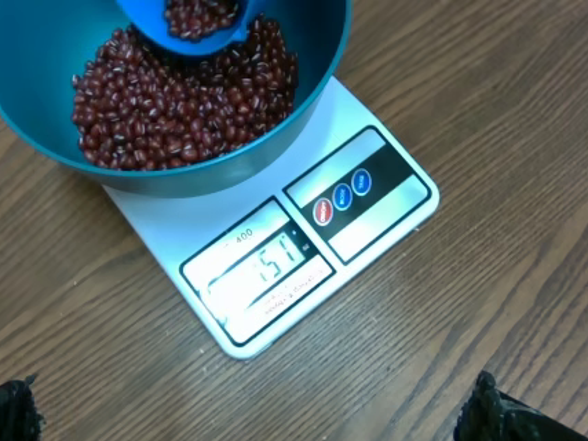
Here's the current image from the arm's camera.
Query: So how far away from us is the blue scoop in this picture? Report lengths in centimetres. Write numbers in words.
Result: Twenty-four centimetres.
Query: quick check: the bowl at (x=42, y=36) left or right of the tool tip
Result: Left.
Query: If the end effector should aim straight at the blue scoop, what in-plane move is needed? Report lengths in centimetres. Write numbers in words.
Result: Left: one centimetre, up: seven centimetres.
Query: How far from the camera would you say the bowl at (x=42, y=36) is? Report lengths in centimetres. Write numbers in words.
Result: Twenty-three centimetres.
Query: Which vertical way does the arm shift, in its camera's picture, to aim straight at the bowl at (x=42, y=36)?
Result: Up.
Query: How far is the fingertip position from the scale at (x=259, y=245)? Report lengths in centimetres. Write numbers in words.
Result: Sixteen centimetres.
